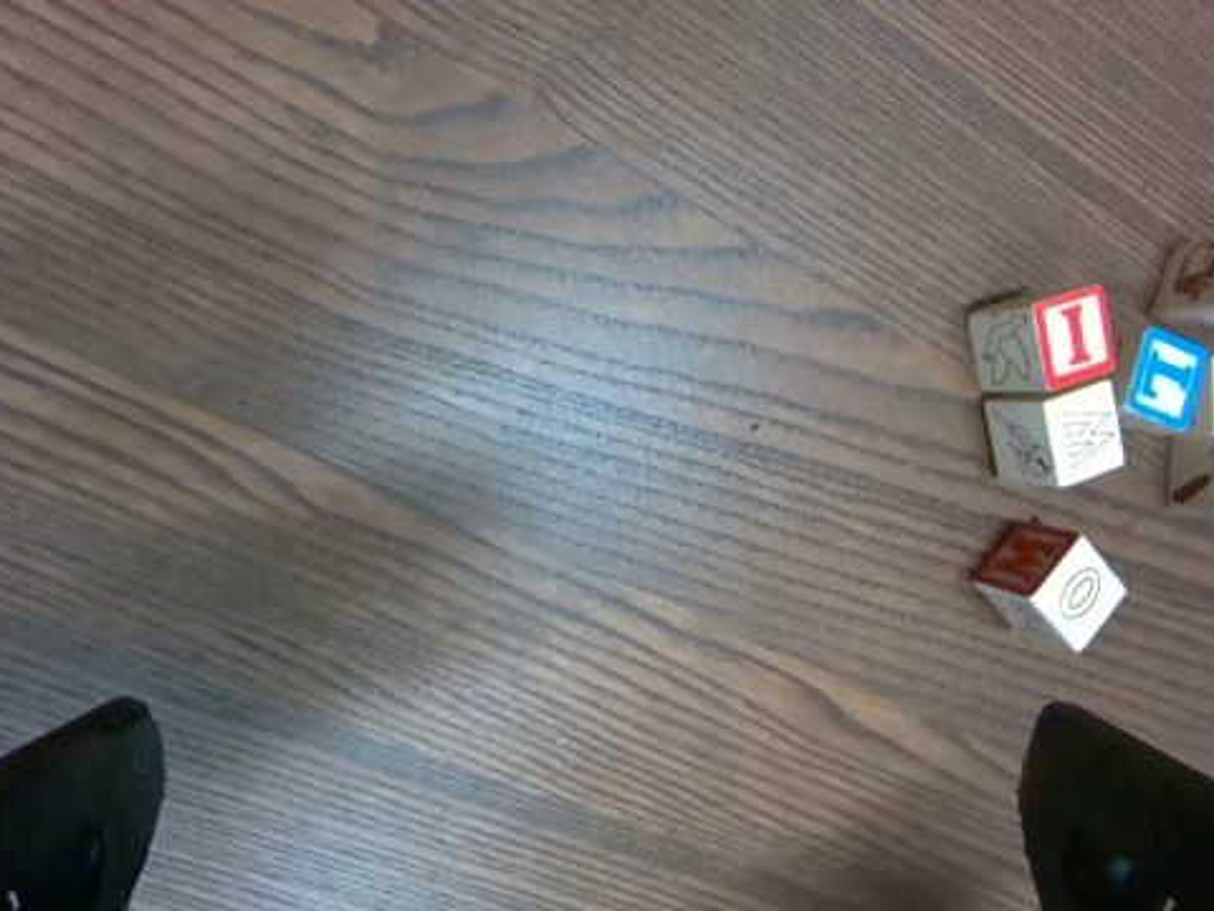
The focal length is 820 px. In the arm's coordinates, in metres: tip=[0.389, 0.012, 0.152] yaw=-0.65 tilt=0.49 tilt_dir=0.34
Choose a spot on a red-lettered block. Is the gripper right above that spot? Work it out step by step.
Red-lettered block: pixel (1045, 580)
Spot straight below the gripper: (427, 541)
Offset right in the picture ≈ 0.202 m
Offset up in the picture ≈ -0.015 m
Picture right, in the arm's axes = (cos(yaw), sin(yaw)) = (cos(-0.65), sin(-0.65)) = (0.796, -0.605)
Picture up, in the arm's axes = (-sin(yaw), cos(yaw)) = (0.605, 0.796)
Move = offset right × picture right + offset up × picture up = 0.202 × (0.796, -0.605) + (-0.015) × (0.605, 0.796) = (0.152, -0.134) m
New position = tip + move = (0.389, 0.012) + (0.152, -0.134) = (0.541, -0.122) m
Distance to move = √(0.152² + (-0.134)²) = 0.203 m
Lined up (within 0.02 m)? 0.203 ≥ 0.02, so no
